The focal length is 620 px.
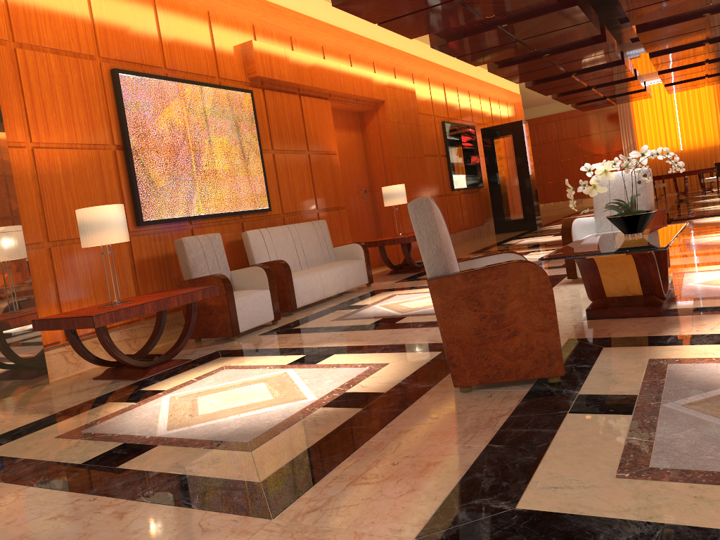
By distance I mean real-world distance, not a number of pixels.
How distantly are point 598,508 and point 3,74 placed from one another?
5.04m

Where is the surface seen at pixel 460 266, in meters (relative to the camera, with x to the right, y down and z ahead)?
(0.57, 0.12, 3.53)

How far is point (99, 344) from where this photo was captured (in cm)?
535

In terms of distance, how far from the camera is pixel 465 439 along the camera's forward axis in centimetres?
243

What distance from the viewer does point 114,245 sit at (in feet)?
18.2

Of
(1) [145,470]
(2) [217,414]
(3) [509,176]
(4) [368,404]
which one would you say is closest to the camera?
(1) [145,470]

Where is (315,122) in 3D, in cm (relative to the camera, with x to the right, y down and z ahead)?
(-62, -170, 865)

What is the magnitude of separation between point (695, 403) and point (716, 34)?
11.7 m

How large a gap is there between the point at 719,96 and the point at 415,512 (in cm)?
2446

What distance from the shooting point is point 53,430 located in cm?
345

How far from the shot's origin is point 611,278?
412 cm

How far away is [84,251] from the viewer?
17.3 ft

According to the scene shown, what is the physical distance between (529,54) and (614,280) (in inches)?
330

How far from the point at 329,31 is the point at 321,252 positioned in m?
3.64

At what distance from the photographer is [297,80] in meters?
8.10

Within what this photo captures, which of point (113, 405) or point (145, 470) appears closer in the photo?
point (145, 470)

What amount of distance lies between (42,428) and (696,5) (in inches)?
399

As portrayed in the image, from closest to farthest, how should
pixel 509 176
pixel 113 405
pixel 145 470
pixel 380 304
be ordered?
pixel 145 470
pixel 113 405
pixel 380 304
pixel 509 176

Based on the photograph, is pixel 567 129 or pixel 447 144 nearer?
pixel 447 144

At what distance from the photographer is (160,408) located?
3.56m

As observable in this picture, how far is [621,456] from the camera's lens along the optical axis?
2.07m

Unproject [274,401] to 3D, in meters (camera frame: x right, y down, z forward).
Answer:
(-0.46, 0.84, 3.37)

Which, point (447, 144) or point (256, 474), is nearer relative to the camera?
point (256, 474)
